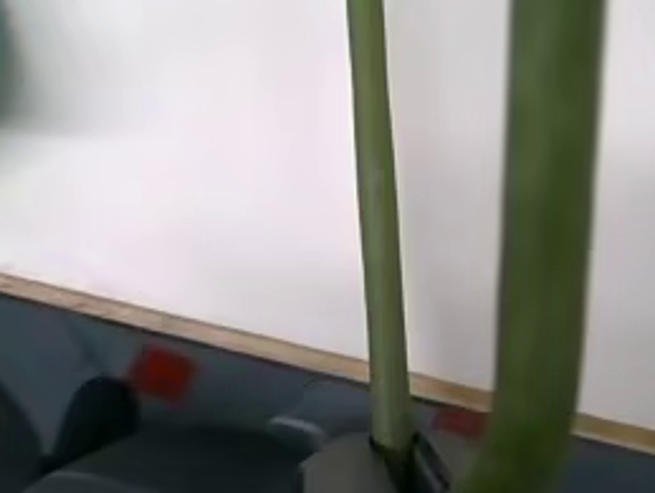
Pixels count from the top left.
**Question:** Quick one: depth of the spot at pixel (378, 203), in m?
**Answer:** Approximately 0.109 meters.

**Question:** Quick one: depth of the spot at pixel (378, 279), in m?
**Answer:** Approximately 0.104 meters.

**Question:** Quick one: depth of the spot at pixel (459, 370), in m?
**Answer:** Approximately 0.134 meters.

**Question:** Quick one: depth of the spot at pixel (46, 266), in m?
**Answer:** Approximately 0.150 meters.

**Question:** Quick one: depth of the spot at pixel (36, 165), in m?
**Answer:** Approximately 0.151 meters.

